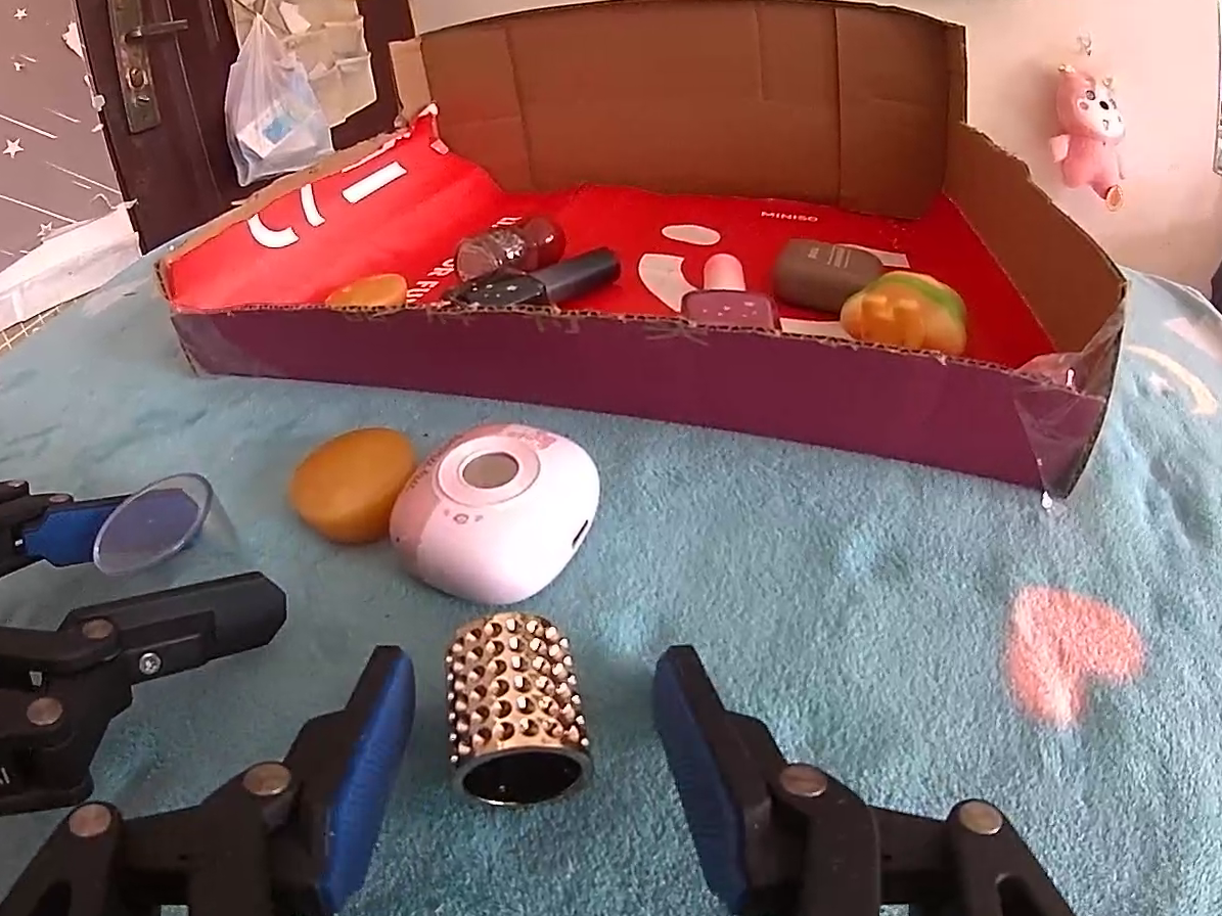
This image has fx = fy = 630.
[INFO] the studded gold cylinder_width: 2.3 cm
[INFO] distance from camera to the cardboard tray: 32.3 cm
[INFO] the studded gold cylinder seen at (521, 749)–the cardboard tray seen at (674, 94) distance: 38.3 cm
